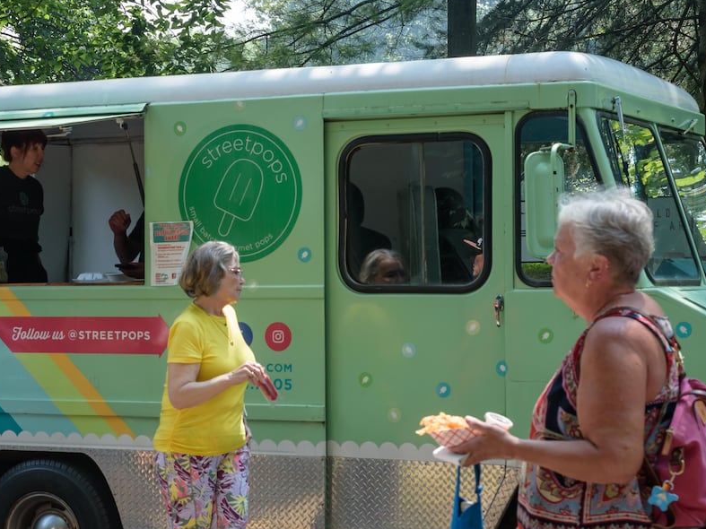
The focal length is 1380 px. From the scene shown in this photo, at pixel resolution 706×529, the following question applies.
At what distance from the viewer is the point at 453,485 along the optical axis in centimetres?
659

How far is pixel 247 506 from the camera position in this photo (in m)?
6.31

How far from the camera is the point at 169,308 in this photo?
7096 mm

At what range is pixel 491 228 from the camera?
658 cm

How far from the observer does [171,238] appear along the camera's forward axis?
23.4 ft

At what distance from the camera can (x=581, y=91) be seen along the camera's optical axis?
6.50m

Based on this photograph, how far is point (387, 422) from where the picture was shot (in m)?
6.77

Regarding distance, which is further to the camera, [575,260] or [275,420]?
[275,420]

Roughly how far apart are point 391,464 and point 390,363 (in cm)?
50

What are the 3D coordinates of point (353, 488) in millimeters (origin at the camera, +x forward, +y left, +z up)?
(6830, -5, -1108)

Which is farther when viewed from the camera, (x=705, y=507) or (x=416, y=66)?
(x=416, y=66)

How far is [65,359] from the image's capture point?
23.9 ft

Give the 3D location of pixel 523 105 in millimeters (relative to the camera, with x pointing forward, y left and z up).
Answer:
(6562, -787, 738)

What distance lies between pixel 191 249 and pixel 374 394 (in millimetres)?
1228

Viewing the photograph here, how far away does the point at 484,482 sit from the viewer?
6.54 m

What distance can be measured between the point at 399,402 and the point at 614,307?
11.0ft

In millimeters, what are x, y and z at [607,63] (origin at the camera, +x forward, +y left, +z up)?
(6778, -1208, 957)

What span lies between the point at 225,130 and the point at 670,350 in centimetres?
397

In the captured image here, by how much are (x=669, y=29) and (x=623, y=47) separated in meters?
0.53

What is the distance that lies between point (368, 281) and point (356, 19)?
6.66 m

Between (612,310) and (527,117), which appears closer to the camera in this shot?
(612,310)
